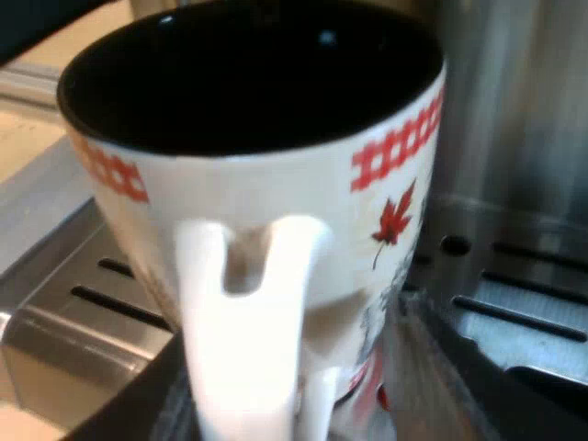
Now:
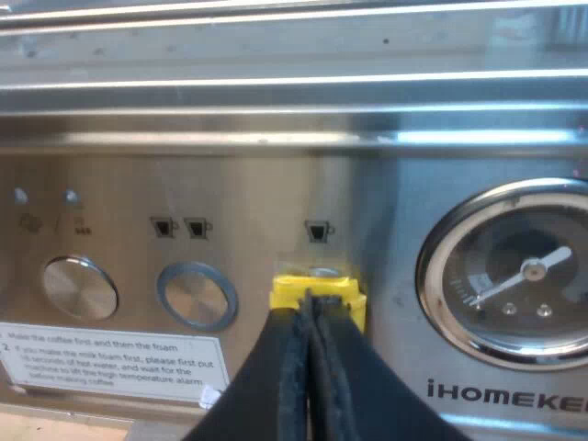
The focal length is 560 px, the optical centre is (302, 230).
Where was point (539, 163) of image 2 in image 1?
out of view
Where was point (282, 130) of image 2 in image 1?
out of view
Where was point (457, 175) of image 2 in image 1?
out of view
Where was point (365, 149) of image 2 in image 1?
out of view
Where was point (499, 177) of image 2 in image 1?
out of view
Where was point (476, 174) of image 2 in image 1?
out of view
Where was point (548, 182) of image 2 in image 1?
out of view
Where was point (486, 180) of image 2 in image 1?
out of view
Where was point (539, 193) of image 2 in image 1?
out of view
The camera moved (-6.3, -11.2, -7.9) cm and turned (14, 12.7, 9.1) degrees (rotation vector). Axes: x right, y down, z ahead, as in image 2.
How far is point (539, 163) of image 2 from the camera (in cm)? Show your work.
In image 1: out of view, so can't triangulate
Estimated depth ≈ 16.5 cm
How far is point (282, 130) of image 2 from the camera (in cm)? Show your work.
In image 1: out of view, so can't triangulate
Estimated depth ≈ 17.4 cm
